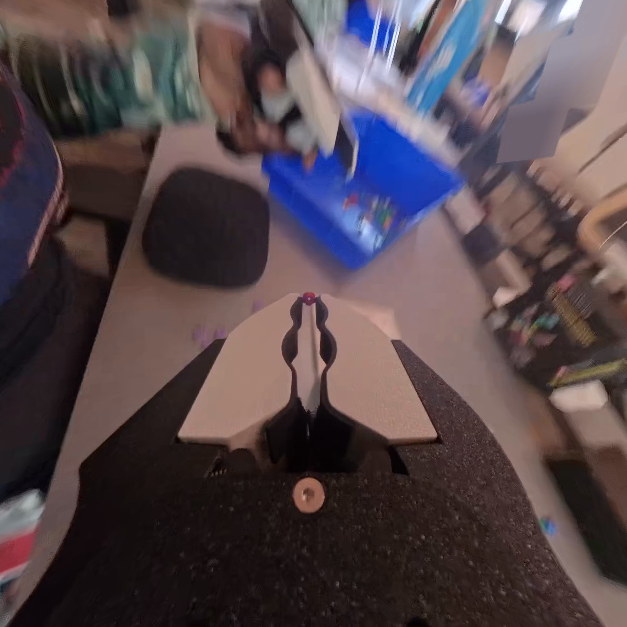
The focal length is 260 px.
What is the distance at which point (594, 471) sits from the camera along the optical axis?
29.2cm

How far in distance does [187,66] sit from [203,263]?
0.536 ft

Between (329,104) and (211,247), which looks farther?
(211,247)

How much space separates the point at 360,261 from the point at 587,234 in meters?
0.390

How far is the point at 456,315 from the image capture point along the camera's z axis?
0.427 metres

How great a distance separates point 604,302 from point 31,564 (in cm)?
58.9

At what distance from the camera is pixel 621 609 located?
0.273 meters

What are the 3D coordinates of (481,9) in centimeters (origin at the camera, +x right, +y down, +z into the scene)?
(36.4, -65.8, 56.9)

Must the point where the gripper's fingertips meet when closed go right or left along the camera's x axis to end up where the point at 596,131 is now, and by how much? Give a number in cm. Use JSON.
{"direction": "right", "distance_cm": 380.5}

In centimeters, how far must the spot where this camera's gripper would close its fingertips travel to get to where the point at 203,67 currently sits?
22.8

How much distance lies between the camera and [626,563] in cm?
26.5

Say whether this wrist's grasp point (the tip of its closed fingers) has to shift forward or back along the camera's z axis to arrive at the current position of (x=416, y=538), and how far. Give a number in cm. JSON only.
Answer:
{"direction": "back", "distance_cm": 10.0}

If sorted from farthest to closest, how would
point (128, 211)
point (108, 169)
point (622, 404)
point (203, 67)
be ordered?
1. point (622, 404)
2. point (108, 169)
3. point (128, 211)
4. point (203, 67)

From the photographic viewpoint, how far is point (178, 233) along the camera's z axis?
0.895 feet

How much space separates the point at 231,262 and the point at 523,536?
0.283 meters

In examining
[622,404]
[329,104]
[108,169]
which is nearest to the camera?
[329,104]

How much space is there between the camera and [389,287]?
0.396 meters

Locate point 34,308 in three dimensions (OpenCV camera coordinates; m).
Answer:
(-0.203, -0.003, 0.192)

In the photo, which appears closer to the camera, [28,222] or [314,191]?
[28,222]

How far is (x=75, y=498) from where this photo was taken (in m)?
0.162

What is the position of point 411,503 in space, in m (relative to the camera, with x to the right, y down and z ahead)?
(0.018, 0.035, 0.049)

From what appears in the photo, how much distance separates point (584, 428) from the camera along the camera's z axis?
40.7 centimetres

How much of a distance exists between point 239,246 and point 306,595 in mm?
297

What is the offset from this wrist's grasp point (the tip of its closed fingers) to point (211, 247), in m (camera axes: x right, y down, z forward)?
(-0.107, -0.062, 0.136)

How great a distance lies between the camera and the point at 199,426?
0.066 m

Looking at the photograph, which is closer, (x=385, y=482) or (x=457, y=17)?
(x=385, y=482)
